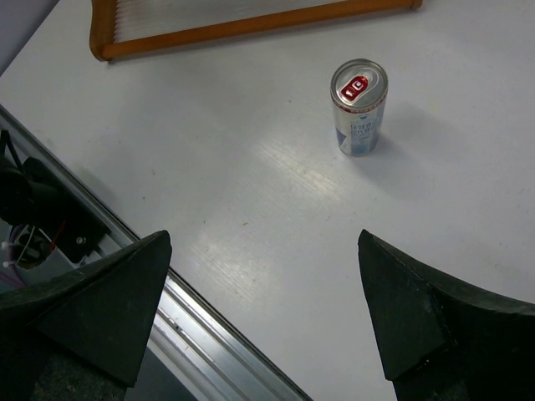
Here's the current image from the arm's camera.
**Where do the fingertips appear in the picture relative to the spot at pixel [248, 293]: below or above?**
above

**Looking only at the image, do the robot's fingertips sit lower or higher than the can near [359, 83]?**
lower

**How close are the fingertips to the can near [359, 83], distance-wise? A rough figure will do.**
0.21 m

